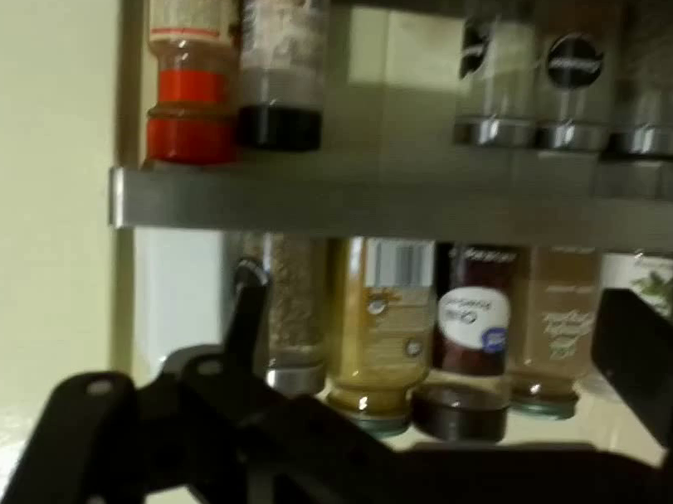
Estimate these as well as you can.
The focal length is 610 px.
Question: Roughly how far is the jar at [475, 315] from the surface at [492, 204] in the actual scene, in mm? Use a full sentence.
Answer: In the real scene, the jar at [475, 315] and the surface at [492, 204] are separated by 56 millimeters, point to point.

Question: I want to know how far the jar at [475, 315] is from the camera. In mm, please. Use a full sentence.
Answer: Relative to the camera, the jar at [475, 315] sits at a depth of 298 millimeters.

Question: I want to know how far the surface at [357, 398] is from the surface at [308, 6]. In mm, please. Reply in plain English.
Answer: Straight-line distance, the surface at [357, 398] to the surface at [308, 6]: 192 millimeters.

Question: Which of the surface at [325, 211] and the surface at [357, 398] is at the front, depth-wise? Use a full sentence.
Answer: Comparing the surface at [325, 211] and the surface at [357, 398], the smaller distance from the camera belongs to the surface at [325, 211].

Question: Find the depth of the surface at [612, 213]. In mm, please. Use a full sentence.
Answer: In camera coordinates, the surface at [612, 213] has a depth of 290 millimeters.

Question: depth of the surface at [492, 204]
In mm, please. Use a full sentence.
Answer: In this image, the depth of the surface at [492, 204] is roughly 278 millimeters.

